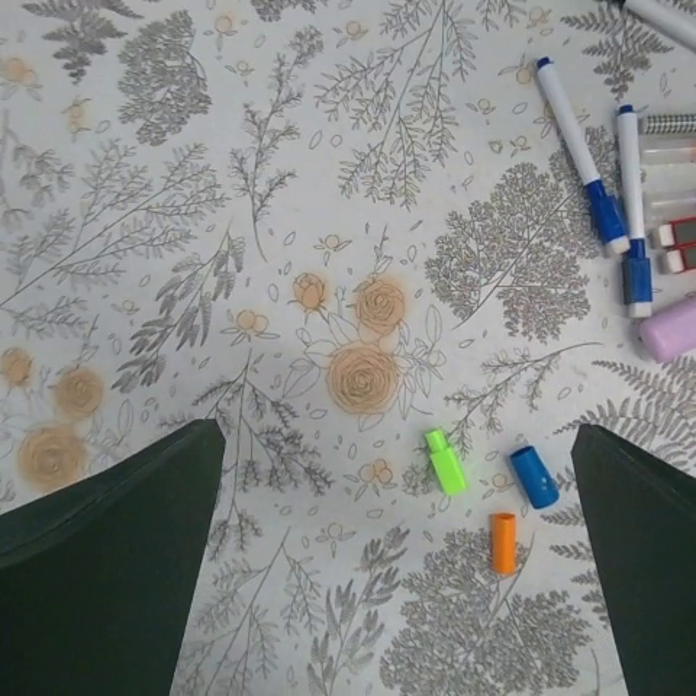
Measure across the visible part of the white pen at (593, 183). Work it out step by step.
Real span ≈ 11.1 cm
Endpoints: (543, 57), (621, 252)
Span in the image = sqrt((621 - 543)^2 + (252 - 57)^2) = 210 px
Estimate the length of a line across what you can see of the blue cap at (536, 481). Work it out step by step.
Real span ≈ 3.2 cm
Endpoints: (521, 450), (548, 504)
Span in the image = sqrt((548 - 521)^2 + (504 - 450)^2) = 60 px
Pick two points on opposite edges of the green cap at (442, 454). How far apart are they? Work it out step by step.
Real span ≈ 3.5 cm
Endpoints: (434, 431), (458, 493)
Span in the image = sqrt((458 - 434)^2 + (493 - 431)^2) = 66 px
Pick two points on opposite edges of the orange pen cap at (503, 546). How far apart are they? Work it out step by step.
Real span ≈ 3.2 cm
Endpoints: (503, 514), (503, 573)
Span in the image = 573 - 514 = 59 px
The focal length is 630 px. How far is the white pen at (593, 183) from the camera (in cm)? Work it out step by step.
Distance = focal length * real span / span in the image = 630 * 11.1 / 210 = 33.3 cm
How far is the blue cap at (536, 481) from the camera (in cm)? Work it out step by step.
Distance = focal length * real span / span in the image = 630 * 3.2 / 60 = 33.6 cm
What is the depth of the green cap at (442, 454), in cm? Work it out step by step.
Distance = focal length * real span / span in the image = 630 * 3.5 / 66 = 33.4 cm
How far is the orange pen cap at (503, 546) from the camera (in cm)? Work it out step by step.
Distance = focal length * real span / span in the image = 630 * 3.2 / 59 = 34.2 cm
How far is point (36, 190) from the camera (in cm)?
34.7
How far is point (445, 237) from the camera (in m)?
0.338
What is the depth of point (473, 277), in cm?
33.8
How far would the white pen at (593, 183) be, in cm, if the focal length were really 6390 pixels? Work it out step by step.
Distance = focal length * real span / span in the image = 6390 * 11.1 / 210 = 337.8 cm
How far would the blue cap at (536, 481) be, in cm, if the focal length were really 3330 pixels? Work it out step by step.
Distance = focal length * real span / span in the image = 3330 * 3.2 / 60 = 177.6 cm
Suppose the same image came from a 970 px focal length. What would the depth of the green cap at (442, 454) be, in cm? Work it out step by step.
Distance = focal length * real span / span in the image = 970 * 3.5 / 66 = 51.4 cm
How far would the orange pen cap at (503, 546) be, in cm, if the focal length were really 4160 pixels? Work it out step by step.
Distance = focal length * real span / span in the image = 4160 * 3.2 / 59 = 225.6 cm
